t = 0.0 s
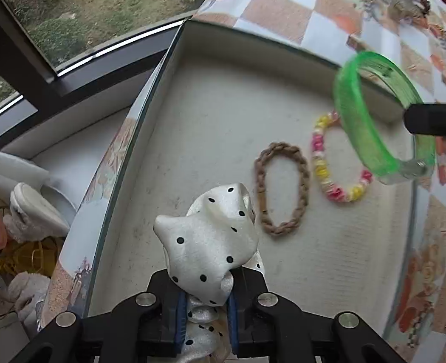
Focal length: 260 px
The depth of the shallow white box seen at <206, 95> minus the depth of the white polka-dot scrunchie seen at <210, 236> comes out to 104 mm.
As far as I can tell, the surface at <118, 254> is 165 mm from the camera.
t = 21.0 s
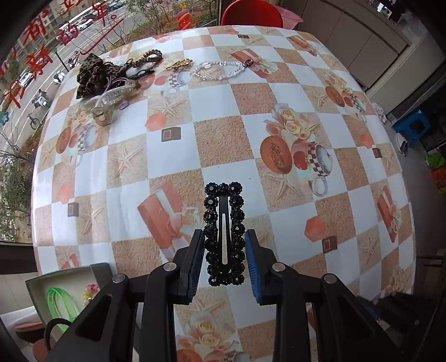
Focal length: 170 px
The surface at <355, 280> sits 174 mm from the camera.
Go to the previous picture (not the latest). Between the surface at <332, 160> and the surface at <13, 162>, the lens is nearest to the surface at <332, 160>.
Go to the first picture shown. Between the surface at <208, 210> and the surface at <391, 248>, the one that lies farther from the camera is the surface at <391, 248>.
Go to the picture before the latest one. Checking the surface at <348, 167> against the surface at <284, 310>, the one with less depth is the surface at <284, 310>.
